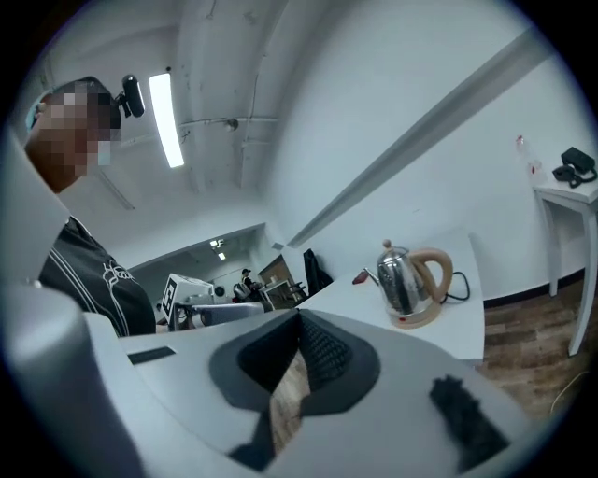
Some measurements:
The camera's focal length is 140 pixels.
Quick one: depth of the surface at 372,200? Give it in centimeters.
About 118.8 cm from the camera.
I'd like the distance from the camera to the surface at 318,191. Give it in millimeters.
It's 1542 mm away.
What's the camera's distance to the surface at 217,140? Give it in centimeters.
It's 171.5 cm away.
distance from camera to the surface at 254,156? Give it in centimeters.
Close to 221.3 cm.
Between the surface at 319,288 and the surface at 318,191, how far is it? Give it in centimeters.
Straight line: 129.0 cm.
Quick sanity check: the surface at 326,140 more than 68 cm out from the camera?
Yes.
